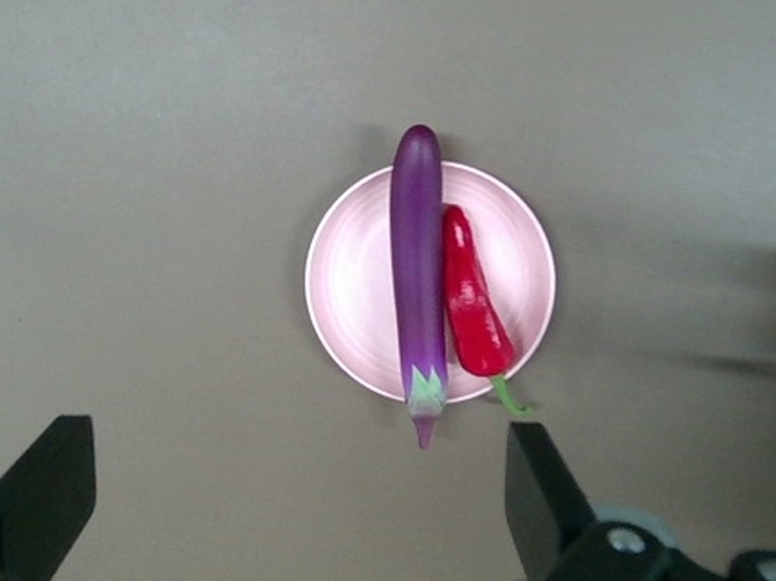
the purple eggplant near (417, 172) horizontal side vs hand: right
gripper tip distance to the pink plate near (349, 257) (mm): 413
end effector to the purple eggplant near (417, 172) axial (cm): 35.6
